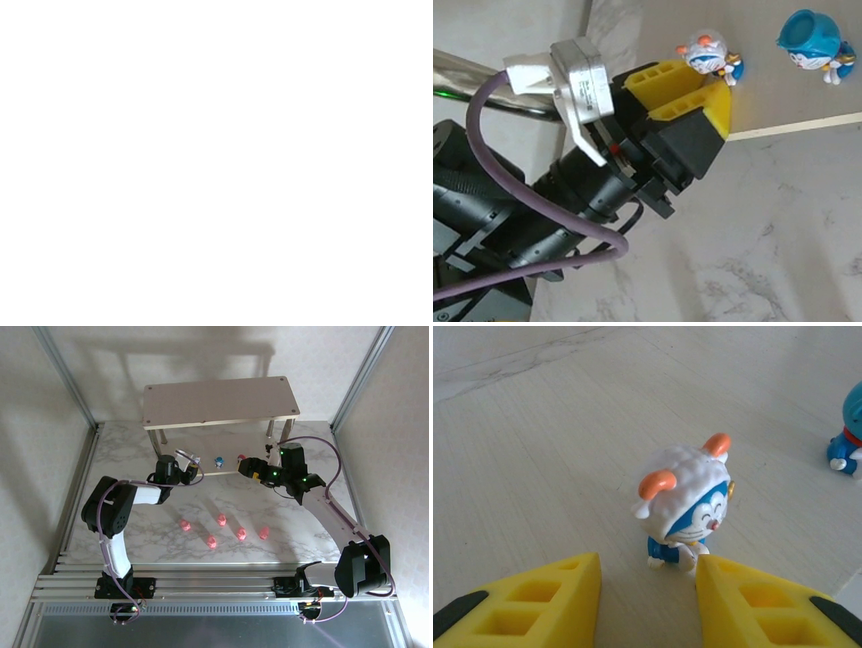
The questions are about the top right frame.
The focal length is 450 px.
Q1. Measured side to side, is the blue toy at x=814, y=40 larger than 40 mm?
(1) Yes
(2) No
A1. 2

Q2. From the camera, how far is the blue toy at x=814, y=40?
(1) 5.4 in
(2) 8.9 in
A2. 2

